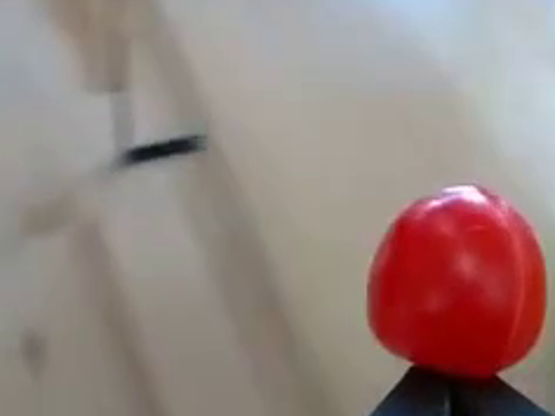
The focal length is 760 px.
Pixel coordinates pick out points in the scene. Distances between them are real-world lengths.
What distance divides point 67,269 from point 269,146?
17.7 centimetres

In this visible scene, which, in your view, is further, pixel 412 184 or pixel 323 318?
pixel 412 184

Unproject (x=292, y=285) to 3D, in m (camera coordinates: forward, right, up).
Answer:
(0.251, 0.006, -0.025)

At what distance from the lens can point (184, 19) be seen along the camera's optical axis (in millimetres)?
328

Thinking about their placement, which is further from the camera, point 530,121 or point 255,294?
point 255,294

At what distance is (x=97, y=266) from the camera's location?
42.1cm

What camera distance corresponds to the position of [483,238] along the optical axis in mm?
99

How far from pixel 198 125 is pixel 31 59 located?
262 mm

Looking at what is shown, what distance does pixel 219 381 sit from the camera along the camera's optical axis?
1.258ft

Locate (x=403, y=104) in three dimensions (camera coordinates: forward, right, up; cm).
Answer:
(31.0, 5.1, 4.1)

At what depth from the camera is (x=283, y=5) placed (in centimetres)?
34.1

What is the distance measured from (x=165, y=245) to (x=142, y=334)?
57 millimetres

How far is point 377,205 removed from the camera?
0.275 metres

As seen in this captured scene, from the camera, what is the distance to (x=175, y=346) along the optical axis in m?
0.394

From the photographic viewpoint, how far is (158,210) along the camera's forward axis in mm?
449

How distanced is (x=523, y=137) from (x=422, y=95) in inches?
1.76

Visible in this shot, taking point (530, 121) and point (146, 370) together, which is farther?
point (146, 370)

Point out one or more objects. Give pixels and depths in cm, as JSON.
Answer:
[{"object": "small red round fruit", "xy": [457, 280], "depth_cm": 9.7}]
